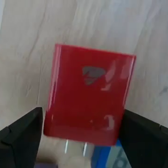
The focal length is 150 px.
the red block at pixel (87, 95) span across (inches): 1.7
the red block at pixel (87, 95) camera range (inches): 3.3
